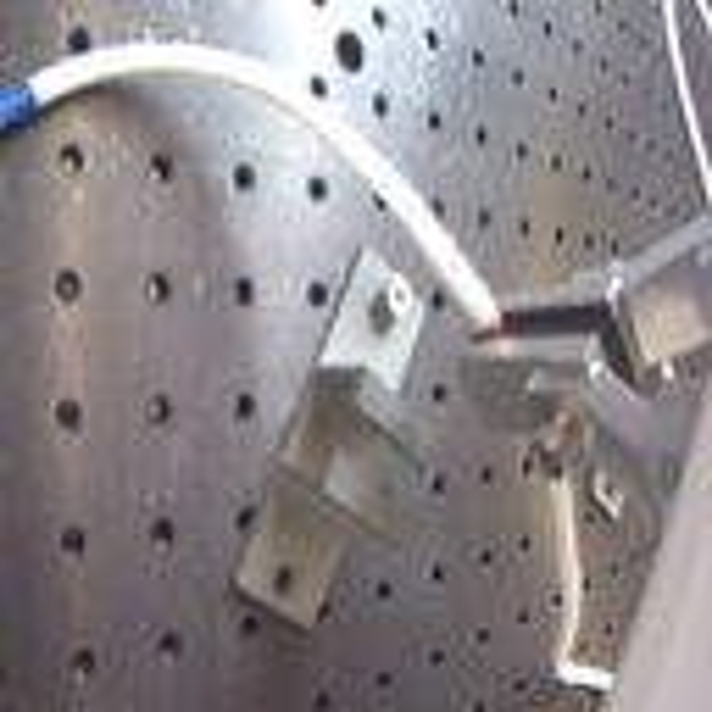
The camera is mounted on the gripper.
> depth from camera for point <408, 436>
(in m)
About 0.158 m.
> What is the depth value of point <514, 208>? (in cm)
Roughly 22.6 cm.
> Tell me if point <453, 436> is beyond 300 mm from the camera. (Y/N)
N
